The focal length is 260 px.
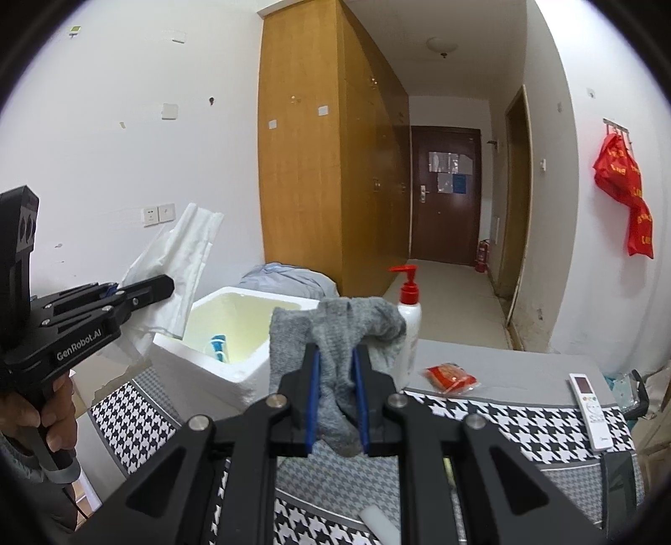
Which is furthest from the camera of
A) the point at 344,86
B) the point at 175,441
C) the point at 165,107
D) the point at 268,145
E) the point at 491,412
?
the point at 268,145

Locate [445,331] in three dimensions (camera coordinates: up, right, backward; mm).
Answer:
(-367, 870, -1901)

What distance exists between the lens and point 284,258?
1683 millimetres

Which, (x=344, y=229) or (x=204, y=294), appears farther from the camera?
(x=344, y=229)

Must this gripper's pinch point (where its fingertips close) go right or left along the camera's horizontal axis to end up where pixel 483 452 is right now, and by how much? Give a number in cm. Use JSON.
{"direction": "right", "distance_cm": 3.7}

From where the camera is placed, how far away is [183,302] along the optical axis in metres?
0.174

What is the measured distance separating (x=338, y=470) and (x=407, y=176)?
139.44 inches

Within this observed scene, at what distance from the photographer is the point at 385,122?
2010 millimetres

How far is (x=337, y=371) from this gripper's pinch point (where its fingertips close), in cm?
2.2

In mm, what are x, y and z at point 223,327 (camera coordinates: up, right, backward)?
(-65, -175, -369)

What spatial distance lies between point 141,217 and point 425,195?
3.499 metres

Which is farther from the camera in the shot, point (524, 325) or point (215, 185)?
point (524, 325)

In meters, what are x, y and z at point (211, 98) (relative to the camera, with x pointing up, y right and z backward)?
(1.047, -0.698, -1.031)

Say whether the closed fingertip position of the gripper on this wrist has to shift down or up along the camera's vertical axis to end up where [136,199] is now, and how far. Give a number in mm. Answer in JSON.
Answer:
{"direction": "up", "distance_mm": 418}

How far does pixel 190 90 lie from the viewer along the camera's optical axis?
89.3 centimetres

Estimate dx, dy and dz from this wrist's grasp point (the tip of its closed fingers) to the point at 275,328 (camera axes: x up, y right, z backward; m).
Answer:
(0.014, -0.033, -0.001)

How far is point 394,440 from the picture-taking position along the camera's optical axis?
0.063 m

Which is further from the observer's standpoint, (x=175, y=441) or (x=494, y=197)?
(x=494, y=197)

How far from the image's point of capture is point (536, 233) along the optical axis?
136.6 cm

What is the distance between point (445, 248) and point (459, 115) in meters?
2.062

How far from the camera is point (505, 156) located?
2114mm

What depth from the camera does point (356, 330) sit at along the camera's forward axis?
117 mm

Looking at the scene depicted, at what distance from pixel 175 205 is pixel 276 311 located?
4.094 feet

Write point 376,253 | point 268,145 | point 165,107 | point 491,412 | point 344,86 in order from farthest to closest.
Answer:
point 376,253, point 268,145, point 344,86, point 165,107, point 491,412

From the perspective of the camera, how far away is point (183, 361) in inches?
8.37

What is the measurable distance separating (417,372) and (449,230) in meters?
3.524

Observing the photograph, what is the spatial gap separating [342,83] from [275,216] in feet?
3.147
